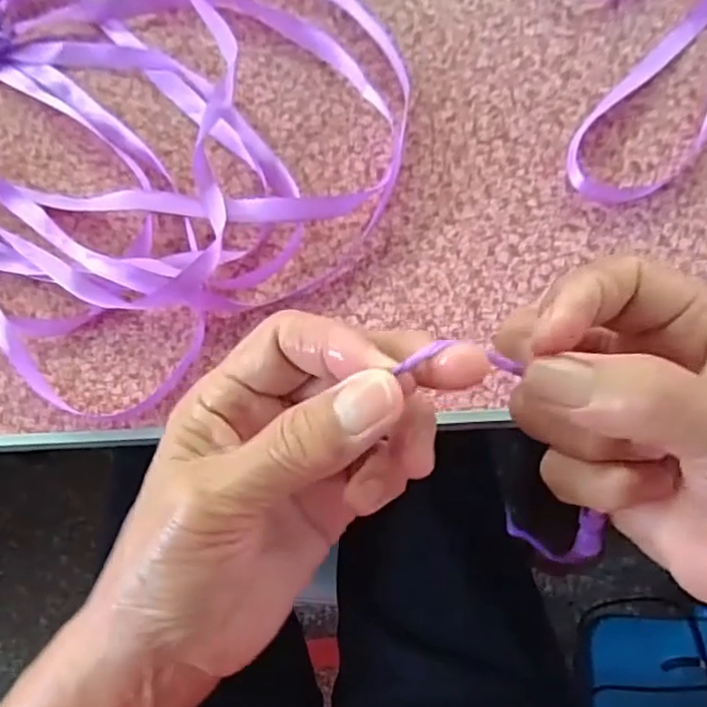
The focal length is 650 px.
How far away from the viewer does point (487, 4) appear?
364 mm

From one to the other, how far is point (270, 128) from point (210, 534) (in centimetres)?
22.3

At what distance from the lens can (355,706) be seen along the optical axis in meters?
0.473

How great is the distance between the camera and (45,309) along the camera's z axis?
304 mm

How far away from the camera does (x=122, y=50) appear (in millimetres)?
343

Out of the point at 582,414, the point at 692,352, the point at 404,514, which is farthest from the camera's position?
the point at 404,514

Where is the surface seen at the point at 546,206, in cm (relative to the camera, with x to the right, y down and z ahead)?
(8.3, -6.1, 33.3)

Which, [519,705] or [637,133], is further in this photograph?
[519,705]

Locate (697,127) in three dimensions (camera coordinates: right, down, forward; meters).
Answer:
(0.148, -0.094, 0.346)

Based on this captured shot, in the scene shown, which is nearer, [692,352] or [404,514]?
[692,352]

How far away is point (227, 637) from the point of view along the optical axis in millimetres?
199

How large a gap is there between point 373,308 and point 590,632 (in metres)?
0.429

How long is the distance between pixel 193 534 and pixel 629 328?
0.498 ft

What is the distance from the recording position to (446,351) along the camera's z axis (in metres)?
0.191

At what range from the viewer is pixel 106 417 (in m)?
0.289

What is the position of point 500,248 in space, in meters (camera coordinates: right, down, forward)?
(0.062, -0.042, 0.326)

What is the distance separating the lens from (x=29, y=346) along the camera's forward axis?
29.6 centimetres

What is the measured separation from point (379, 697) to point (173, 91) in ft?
1.388

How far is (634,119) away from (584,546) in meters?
0.201

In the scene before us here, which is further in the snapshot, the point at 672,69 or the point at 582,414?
the point at 672,69

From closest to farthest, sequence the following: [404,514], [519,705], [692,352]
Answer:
[692,352]
[519,705]
[404,514]

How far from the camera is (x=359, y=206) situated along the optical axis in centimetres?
32.8

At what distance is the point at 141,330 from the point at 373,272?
0.111 m
